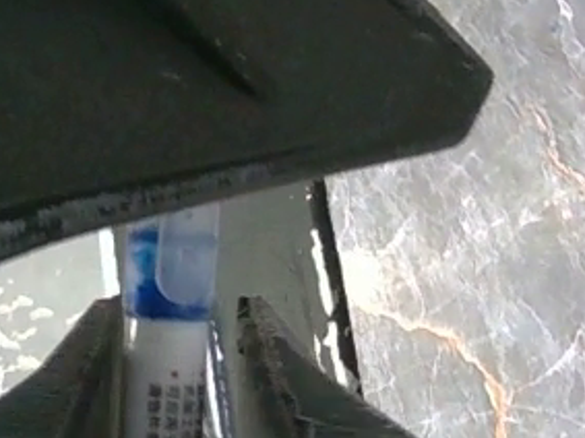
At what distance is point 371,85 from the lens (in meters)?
0.115

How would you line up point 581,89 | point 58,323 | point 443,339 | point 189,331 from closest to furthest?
point 189,331, point 581,89, point 443,339, point 58,323

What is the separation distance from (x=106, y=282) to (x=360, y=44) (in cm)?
30.2

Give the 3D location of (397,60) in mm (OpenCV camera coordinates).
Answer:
(13, -20, 118)

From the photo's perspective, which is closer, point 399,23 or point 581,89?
point 399,23

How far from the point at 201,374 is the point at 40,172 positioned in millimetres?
37

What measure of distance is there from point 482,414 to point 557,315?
37 mm

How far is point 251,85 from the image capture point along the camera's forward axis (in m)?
0.104

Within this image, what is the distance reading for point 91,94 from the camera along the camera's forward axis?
0.093m

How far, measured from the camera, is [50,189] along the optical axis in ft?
0.295

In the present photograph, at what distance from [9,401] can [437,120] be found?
66 mm

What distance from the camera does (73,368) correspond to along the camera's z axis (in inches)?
4.18

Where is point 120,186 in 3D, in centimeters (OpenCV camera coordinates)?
(-1.9, -0.3, 9.4)

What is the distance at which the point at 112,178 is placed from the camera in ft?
0.310

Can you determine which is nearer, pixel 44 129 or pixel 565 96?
pixel 44 129

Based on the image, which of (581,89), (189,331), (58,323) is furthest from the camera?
(58,323)

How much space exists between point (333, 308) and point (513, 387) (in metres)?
0.070

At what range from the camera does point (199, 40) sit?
0.099 meters

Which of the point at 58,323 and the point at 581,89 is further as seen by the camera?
the point at 58,323

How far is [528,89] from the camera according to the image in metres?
0.266

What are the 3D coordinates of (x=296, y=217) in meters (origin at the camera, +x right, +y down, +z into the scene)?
(0.000, 0.000, 0.324)

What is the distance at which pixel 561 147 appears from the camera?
257 mm
